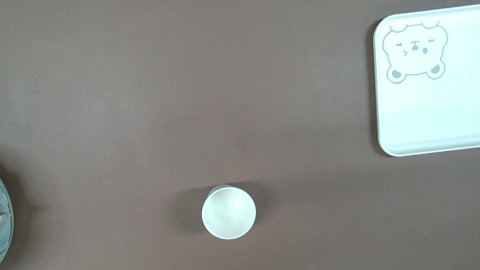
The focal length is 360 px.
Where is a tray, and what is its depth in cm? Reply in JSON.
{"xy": [429, 51], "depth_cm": 55.7}
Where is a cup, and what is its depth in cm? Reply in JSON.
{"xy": [229, 207], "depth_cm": 53.8}
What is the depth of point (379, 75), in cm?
56.2
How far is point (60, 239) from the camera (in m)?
0.599
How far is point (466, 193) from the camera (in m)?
0.588
